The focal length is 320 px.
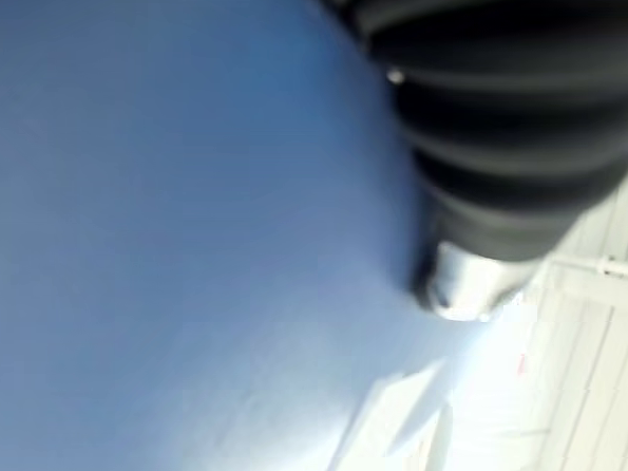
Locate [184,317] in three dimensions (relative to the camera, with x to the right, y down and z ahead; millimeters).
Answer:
(-27, 17, 66)

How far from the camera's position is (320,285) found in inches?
3.08

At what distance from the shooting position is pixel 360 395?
0.10m

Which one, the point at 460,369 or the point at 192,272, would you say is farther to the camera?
the point at 460,369

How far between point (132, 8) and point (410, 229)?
2.74 inches

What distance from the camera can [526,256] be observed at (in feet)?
0.21

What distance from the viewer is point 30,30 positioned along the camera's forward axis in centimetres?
4.1

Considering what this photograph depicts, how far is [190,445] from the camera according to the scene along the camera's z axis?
7.5 cm

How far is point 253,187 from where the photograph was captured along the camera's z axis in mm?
61

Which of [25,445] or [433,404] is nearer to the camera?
[25,445]

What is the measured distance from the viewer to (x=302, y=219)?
6.8 cm

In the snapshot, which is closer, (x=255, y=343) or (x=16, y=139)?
(x=16, y=139)

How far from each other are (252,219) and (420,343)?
7.7 cm

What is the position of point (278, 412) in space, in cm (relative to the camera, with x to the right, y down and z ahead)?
(-1.0, 4.7, 8.5)

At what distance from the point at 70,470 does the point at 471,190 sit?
0.294 feet

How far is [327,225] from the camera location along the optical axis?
73 mm

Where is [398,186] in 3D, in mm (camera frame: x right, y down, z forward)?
(20, -12, 76)

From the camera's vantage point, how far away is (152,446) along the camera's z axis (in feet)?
0.23

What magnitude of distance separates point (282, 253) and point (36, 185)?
41 millimetres

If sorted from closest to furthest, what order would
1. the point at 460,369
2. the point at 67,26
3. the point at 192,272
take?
the point at 67,26 < the point at 192,272 < the point at 460,369

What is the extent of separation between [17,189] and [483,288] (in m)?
0.09

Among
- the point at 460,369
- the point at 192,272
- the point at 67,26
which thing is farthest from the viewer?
the point at 460,369
